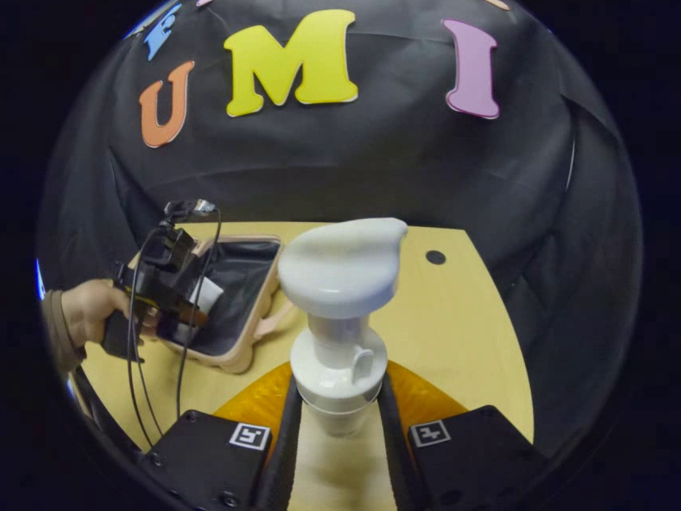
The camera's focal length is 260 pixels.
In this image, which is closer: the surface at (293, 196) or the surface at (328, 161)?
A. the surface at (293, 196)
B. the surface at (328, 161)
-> B
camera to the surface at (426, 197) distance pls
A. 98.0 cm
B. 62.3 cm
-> B
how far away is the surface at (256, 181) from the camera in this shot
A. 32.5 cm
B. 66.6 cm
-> B
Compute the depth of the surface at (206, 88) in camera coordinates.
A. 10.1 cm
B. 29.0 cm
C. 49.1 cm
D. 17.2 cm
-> C
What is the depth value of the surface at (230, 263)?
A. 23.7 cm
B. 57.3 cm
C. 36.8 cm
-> B
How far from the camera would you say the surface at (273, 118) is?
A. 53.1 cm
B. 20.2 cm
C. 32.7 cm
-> A
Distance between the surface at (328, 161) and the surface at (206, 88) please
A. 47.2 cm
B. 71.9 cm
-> A
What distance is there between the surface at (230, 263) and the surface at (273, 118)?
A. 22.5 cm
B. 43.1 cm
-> B
